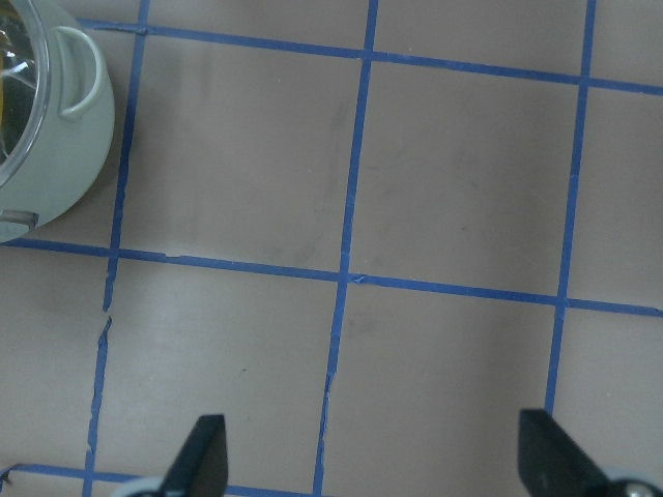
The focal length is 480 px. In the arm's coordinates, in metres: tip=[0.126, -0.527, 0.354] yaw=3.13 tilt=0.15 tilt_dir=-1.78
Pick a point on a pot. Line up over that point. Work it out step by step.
Pot: at (56, 93)
Going straight down, the gripper lands at: (339, 319)
Offset right in the image ≈ -0.225 m
Offset up in the image ≈ 0.198 m
Image right, in the arm's axes = (cos(yaw), sin(yaw)) = (cos(3.13), sin(3.13)) = (-1.000, 0.012)
Image up, in the arm's axes = (-sin(yaw), cos(yaw)) = (-0.012, -1.000)
Move = offset right × image right + offset up × image up = -0.225 × (-1.000, 0.012) + 0.198 × (-0.012, -1.000) = (0.223, -0.201) m
Target = tip + move = (0.126, -0.527) + (0.223, -0.201) = (0.349, -0.728) m
Distance to move = √(0.223² + (-0.201)²) = 0.300 m
Lined up before moving (within 0.02 m)? 0.300 ≥ 0.02, so no
